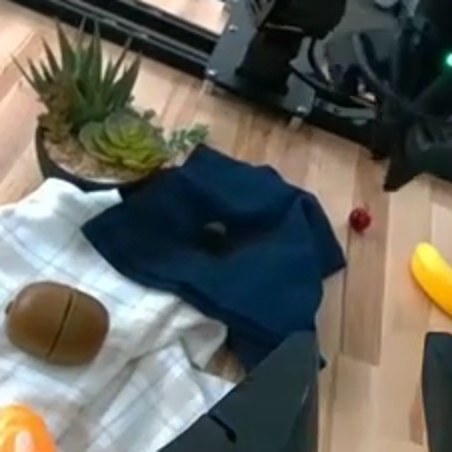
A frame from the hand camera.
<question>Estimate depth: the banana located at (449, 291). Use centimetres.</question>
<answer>The banana located at (449, 291) is at a depth of 64 centimetres.</answer>
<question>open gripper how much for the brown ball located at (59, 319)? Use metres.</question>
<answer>To fit around the brown ball located at (59, 319), the fingers should spread 0.06 metres.</answer>
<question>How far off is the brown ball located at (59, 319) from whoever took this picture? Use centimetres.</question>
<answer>From the viewpoint of this photo, the brown ball located at (59, 319) is 43 centimetres away.</answer>
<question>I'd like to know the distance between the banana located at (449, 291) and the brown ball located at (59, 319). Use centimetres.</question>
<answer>The vector from the banana located at (449, 291) to the brown ball located at (59, 319) has a length of 37 centimetres.</answer>
